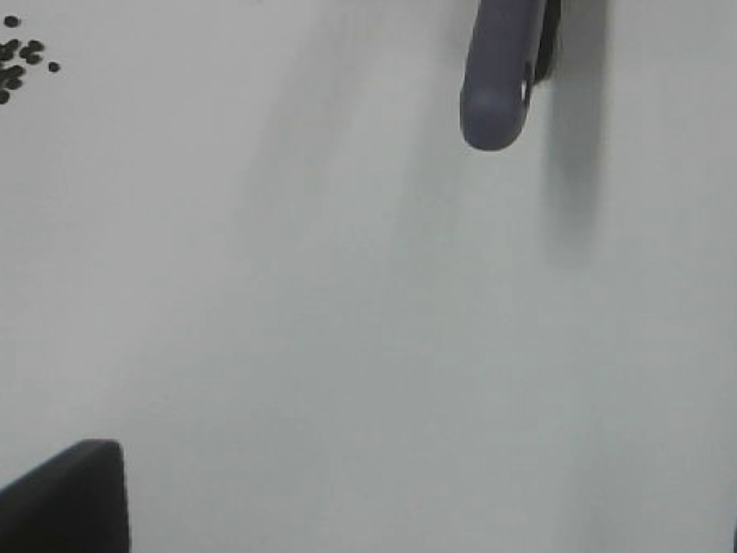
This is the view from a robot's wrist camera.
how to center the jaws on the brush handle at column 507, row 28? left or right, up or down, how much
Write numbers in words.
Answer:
Right by four centimetres, then up by five centimetres
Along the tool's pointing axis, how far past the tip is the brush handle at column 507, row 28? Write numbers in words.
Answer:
Twenty-five centimetres
